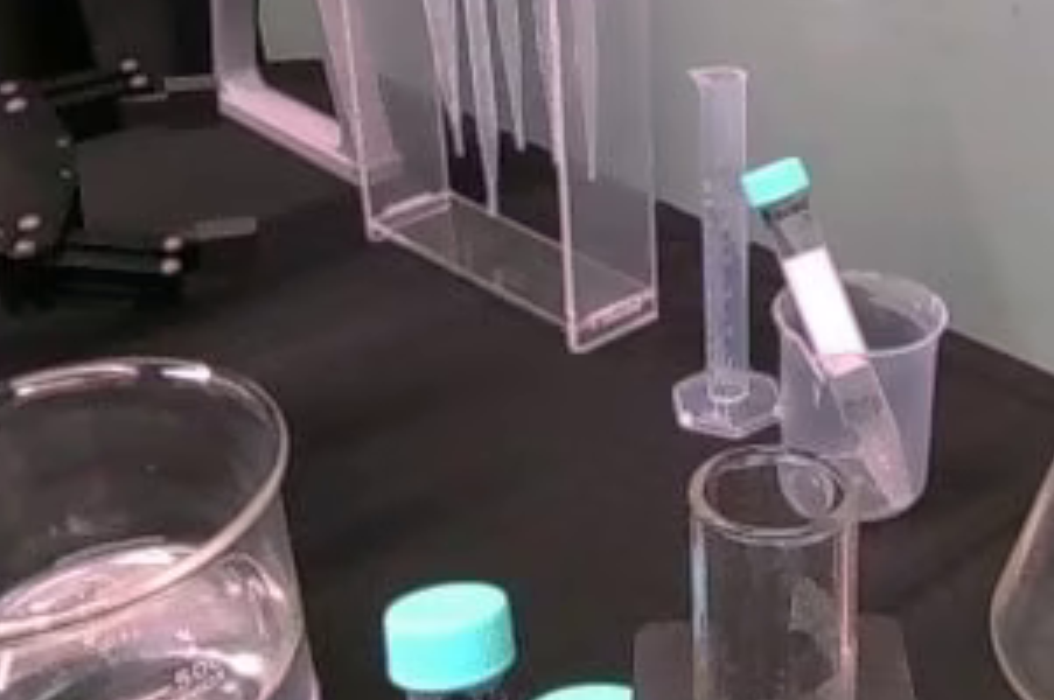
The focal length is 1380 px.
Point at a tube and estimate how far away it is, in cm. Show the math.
Location: (768, 509)
Edges: (698, 696), (852, 696)
Span in pixels = 852 - 698 = 154 px
Physical span ≈ 1.6 cm
Distance = focal length · physical span / span in pixels = 1380 · 1.6 / 154 = 14.3 cm
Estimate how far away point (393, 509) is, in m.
0.47
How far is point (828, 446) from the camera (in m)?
0.45
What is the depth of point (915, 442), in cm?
44.9
